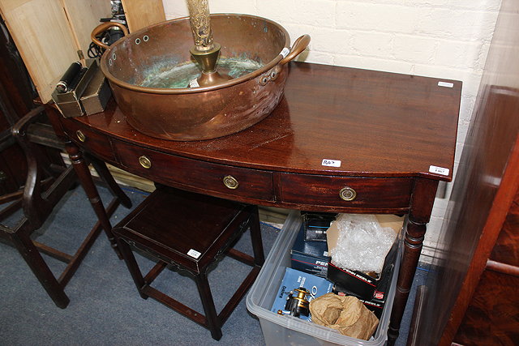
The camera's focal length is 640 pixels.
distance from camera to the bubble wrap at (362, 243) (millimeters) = 2078
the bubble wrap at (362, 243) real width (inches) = 7.2
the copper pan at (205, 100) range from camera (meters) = 1.686
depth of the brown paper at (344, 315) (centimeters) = 204.0
